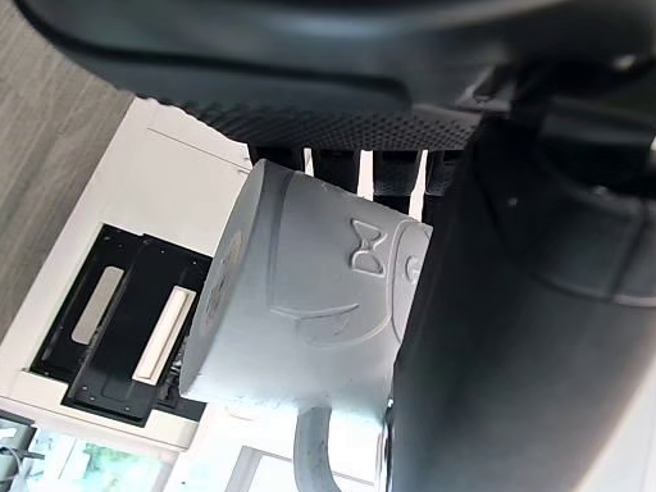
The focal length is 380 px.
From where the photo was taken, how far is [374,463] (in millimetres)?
84

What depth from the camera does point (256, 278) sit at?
9.2 centimetres

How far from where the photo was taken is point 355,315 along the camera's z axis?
0.10 metres

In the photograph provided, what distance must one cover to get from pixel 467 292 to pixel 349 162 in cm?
7.5

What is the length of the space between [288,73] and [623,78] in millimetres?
39

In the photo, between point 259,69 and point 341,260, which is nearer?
point 259,69

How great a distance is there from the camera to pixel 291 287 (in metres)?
0.09

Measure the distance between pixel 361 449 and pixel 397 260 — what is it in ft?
0.16

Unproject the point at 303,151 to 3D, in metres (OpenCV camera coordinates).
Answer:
(-0.006, -0.027, 0.111)

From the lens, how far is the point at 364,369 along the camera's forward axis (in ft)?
0.31

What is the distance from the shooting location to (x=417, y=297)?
0.201 ft

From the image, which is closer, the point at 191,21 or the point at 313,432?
the point at 191,21

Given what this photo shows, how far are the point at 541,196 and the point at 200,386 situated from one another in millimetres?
83

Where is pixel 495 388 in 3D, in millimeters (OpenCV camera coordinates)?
(22, 19, 48)

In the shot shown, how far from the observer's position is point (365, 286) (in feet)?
0.32

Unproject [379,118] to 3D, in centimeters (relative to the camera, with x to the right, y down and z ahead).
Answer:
(1.0, -2.3, 6.9)

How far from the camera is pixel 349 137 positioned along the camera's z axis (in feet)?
0.26

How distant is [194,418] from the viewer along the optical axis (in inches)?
55.03

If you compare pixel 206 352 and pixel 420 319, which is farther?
pixel 206 352

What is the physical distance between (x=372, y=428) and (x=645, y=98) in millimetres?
85

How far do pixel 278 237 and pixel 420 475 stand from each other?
0.06 meters
